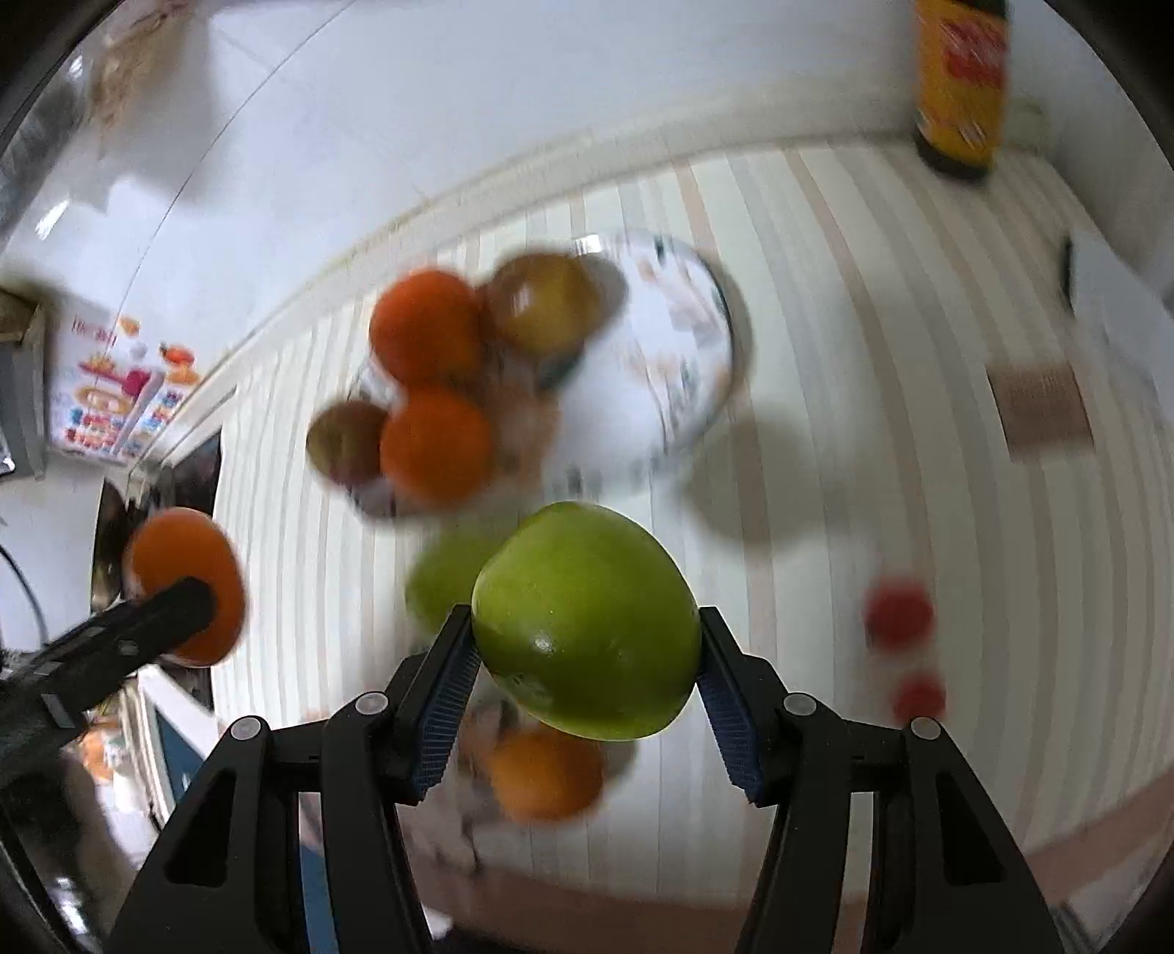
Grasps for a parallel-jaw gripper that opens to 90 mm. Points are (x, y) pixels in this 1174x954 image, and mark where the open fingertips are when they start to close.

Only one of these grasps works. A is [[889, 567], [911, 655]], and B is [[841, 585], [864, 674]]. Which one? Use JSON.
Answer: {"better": "A", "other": "slips"}

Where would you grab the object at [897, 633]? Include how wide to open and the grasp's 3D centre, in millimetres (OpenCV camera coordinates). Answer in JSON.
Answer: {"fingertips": [[880, 669], [905, 562]], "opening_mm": 49, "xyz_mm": [139, 52, 165]}

